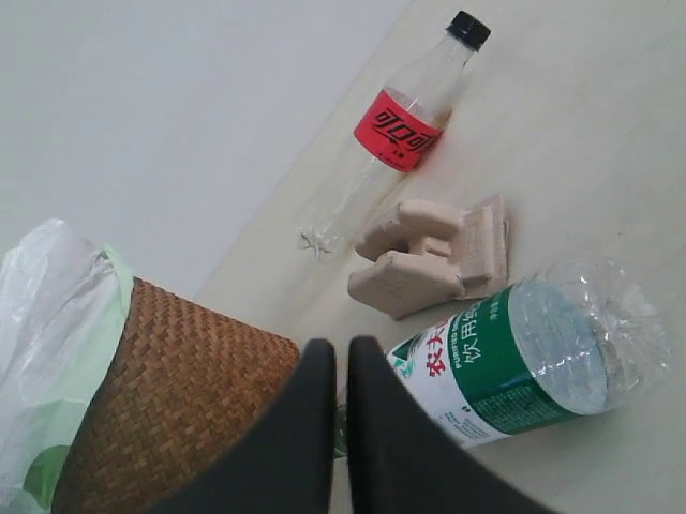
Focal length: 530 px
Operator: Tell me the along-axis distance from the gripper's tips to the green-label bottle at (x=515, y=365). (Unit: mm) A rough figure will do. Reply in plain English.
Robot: Around 89 mm to go.
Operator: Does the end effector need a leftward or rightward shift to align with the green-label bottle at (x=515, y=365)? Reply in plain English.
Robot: The answer is right.
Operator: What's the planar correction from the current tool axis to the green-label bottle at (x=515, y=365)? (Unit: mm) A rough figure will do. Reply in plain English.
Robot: Move the gripper 75 mm to the right and 59 mm down.
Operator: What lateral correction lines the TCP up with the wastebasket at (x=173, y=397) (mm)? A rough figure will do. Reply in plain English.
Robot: Close to 122 mm to the left.
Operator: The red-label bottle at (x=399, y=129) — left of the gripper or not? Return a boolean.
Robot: false
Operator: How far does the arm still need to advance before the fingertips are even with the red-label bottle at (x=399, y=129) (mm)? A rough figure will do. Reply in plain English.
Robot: Roughly 330 mm.
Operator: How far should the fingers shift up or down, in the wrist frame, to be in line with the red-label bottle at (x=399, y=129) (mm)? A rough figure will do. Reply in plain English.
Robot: The red-label bottle at (x=399, y=129) is 3 mm up.
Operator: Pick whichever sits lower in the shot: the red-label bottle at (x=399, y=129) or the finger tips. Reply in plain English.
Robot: The finger tips are lower in the shot.
